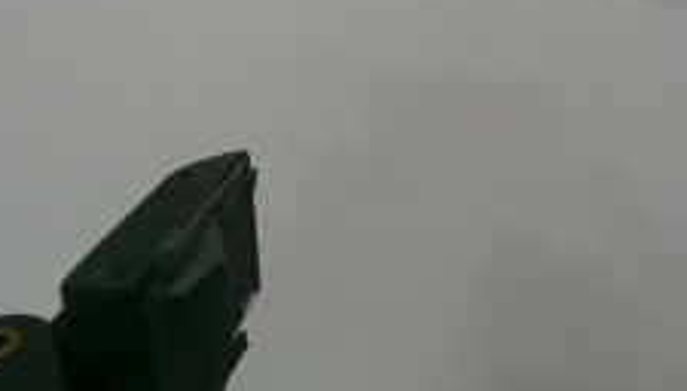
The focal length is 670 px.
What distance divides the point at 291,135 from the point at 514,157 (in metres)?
0.064

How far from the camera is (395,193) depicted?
6.96 inches

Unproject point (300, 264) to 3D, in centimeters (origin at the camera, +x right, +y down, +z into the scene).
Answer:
(-1.0, 1.7, 17.2)

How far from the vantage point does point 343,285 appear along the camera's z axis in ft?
0.545

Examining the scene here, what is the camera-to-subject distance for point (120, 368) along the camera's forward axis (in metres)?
0.071

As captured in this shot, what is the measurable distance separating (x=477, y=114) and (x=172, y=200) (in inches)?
4.62

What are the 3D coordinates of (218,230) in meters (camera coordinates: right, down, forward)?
(-0.016, 0.004, 0.088)

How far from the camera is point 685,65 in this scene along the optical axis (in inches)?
7.09

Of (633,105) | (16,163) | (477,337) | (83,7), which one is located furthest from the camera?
(83,7)

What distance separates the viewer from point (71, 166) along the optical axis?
202 mm

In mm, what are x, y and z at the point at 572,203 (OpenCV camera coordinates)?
(59, 2, 165)

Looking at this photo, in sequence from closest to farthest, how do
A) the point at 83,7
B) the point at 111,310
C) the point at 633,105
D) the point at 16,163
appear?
the point at 111,310 → the point at 633,105 → the point at 16,163 → the point at 83,7

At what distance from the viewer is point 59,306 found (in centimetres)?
17.8

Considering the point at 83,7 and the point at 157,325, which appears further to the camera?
the point at 83,7

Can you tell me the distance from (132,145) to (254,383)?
0.083 metres

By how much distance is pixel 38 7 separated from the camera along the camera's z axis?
24.2 centimetres

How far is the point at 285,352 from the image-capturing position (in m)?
0.160

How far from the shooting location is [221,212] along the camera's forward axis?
8.9cm

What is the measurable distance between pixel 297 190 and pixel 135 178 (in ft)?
0.155

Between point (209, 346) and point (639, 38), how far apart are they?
6.37 inches

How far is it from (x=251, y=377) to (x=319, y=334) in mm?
18

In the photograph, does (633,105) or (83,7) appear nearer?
(633,105)
